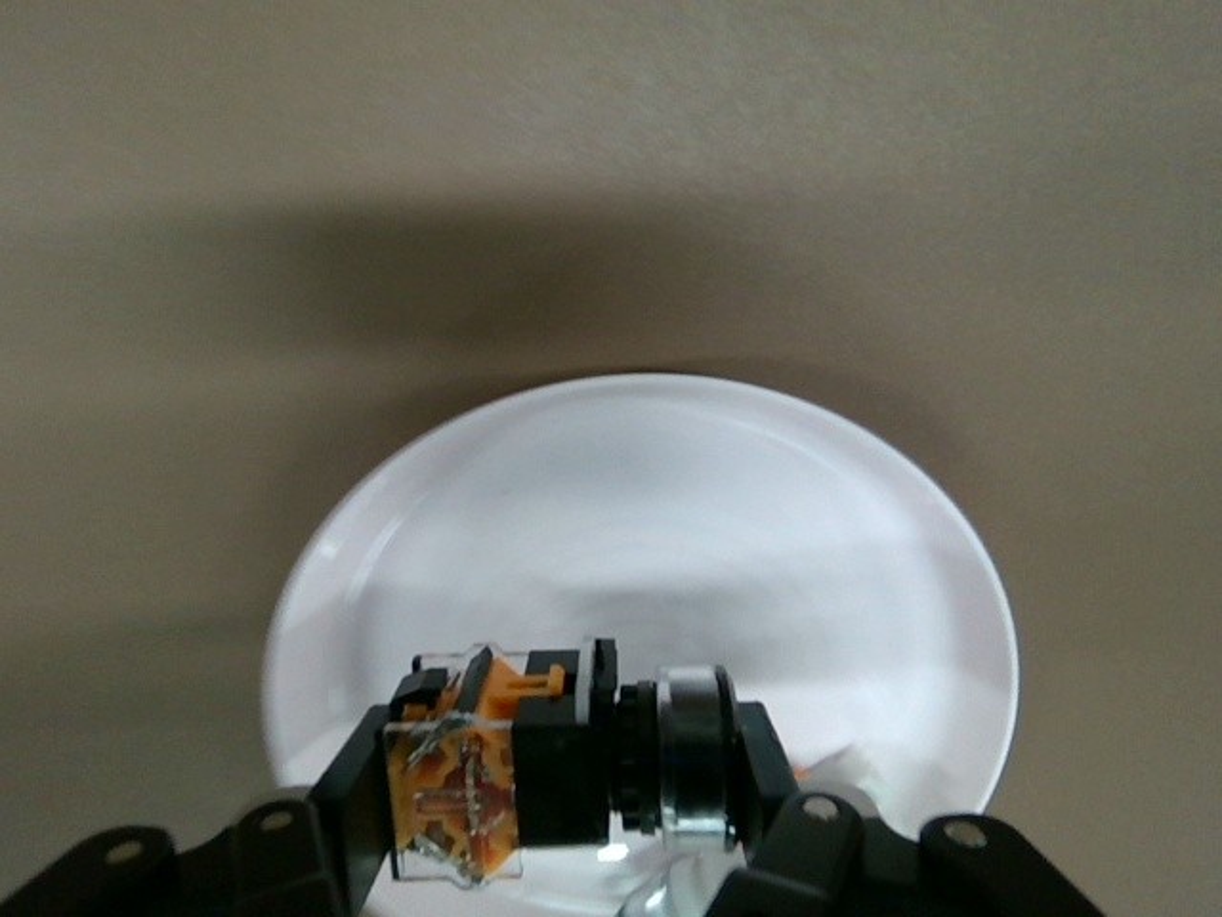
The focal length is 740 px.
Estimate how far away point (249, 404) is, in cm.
17.0
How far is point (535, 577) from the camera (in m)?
0.182
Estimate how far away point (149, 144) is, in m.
0.151
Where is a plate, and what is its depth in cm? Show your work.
Location: (697, 520)
Opposite edges: (298, 564), (1011, 623)
Span in the image = sqrt((1011 - 298)**2 + (623 - 564)**2) = 715 px
Actual span ~ 16.9 cm
Distance = focal length * actual span / span in the image = 740 * 16.9 / 715 = 17.5 cm
